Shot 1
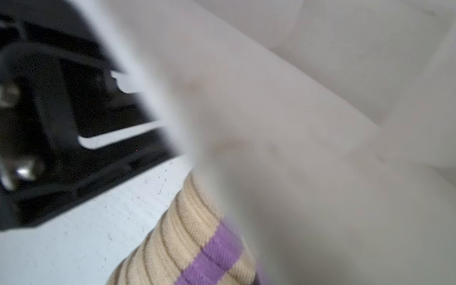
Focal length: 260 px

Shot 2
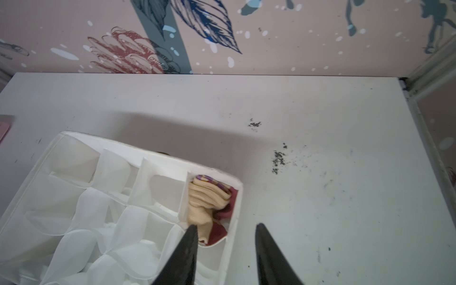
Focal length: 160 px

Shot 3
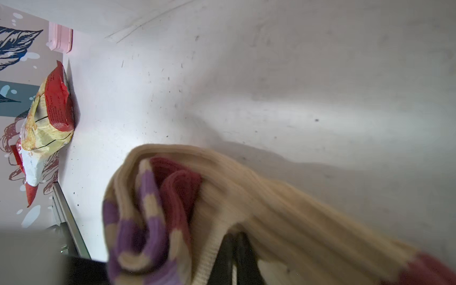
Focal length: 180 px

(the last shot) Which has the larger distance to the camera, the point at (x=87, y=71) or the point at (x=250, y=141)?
The more distant is the point at (x=87, y=71).
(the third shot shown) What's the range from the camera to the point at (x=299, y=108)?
7.7 centimeters from the camera.
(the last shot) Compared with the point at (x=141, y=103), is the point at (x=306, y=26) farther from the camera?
No
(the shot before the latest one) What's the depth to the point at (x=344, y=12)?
Looks like 30.3 centimeters.
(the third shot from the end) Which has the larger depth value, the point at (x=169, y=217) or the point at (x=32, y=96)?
Probably the point at (x=169, y=217).
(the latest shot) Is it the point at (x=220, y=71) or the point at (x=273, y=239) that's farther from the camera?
The more distant is the point at (x=220, y=71).
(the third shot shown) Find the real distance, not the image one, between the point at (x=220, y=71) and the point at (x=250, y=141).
Around 4.5 centimeters, point to point.
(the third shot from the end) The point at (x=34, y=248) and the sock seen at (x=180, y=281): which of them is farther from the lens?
That would be the point at (x=34, y=248).
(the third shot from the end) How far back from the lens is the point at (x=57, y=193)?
I'd say 9.2 centimeters.
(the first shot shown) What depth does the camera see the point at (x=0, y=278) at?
30.1 centimeters or so.
